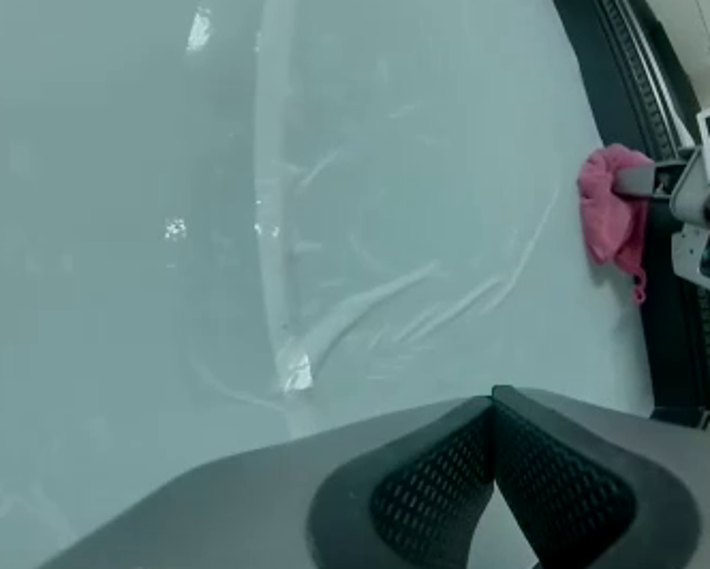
camera-to-cloth @ (614, 214) distance ... 23.8 cm
shallower of point (623, 112) and point (559, 411) ... point (559, 411)
point (525, 58) observed depth ... 24.8 cm
